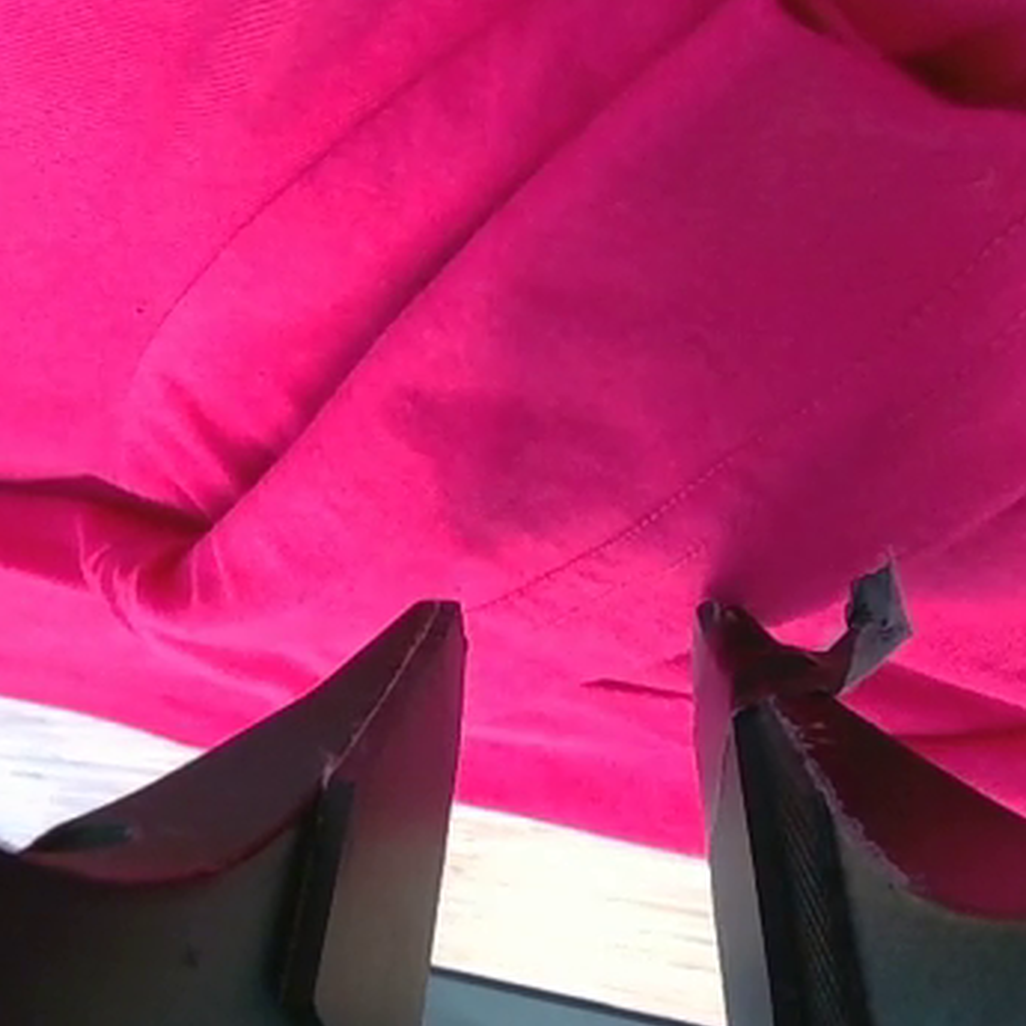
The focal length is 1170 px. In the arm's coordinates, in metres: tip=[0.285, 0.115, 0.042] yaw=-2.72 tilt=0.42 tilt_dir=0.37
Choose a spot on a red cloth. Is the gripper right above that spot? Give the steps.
Red cloth: at (230, 215)
Spot straight below the gripper: (583, 608)
Error right in the picture ≈ -0.056 m
Error up in the picture ≈ 0.034 m
Picture right, in the arm's axes = (cos(yaw), sin(yaw)) = (cos(-2.72), sin(-2.72)) = (-0.912, -0.409)
Picture up, in the arm's axes = (-sin(yaw), cos(yaw)) = (0.409, -0.912)
Move = error right × picture right + error up × picture up = -0.056 × (-0.912, -0.409) + 0.034 × (0.409, -0.912) = (0.065, -0.008) m
Goal = tip + move = (0.285, 0.115) + (0.065, -0.008) = (0.350, 0.107) m
Length of the move = √(0.065² + (-0.008)²) = 0.065 m
Lined up (within 0.02 m)? 0.065 ≥ 0.02, so no
